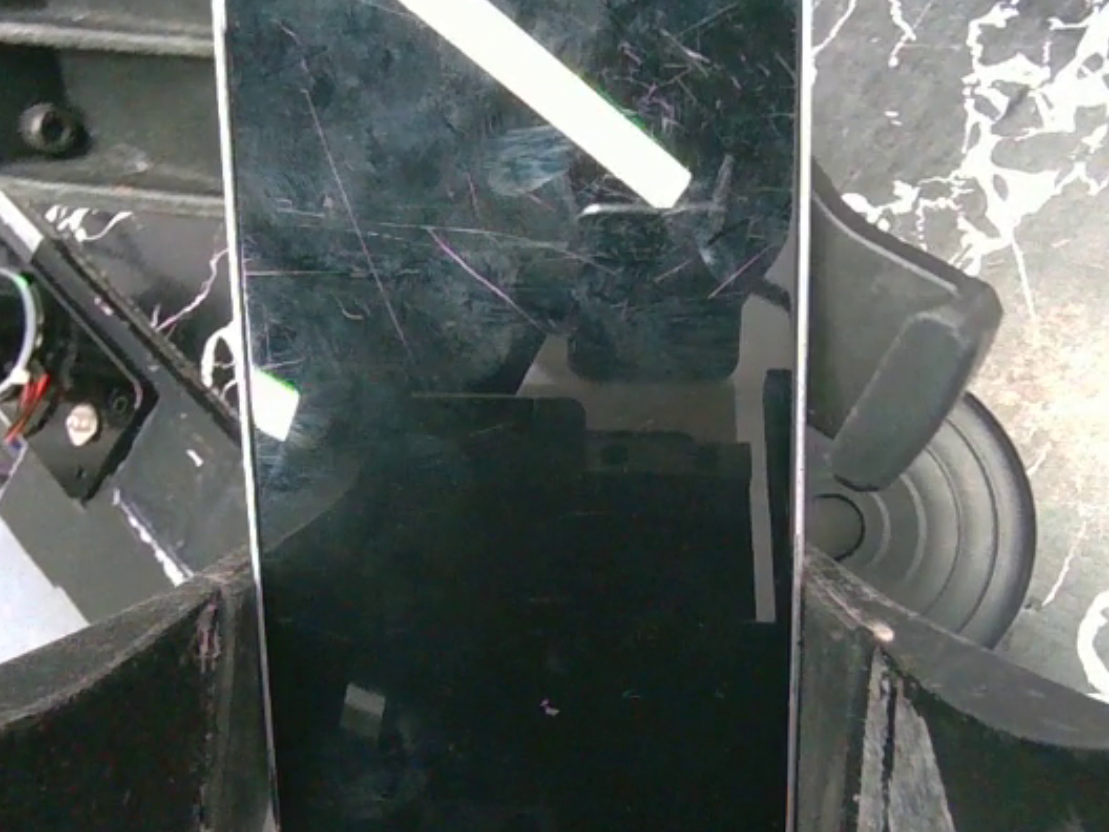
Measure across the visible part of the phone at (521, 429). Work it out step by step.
Physical size ≈ 6.7 cm
Opposite edges: (248, 432), (799, 426)
Size in pixels = √((799 - 248)² + (432 - 426)²) = 551 px
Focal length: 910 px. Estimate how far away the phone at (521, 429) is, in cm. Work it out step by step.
Distance = focal length · physical size / size in pixels = 910 · 6.7 / 551 = 11.1 cm
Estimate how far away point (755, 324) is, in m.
0.11
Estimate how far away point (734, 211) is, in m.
0.11
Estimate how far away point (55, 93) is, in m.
0.14
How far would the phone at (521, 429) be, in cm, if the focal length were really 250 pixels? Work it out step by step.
Distance = focal length · physical size / size in pixels = 250 · 6.7 / 551 = 3.0 cm
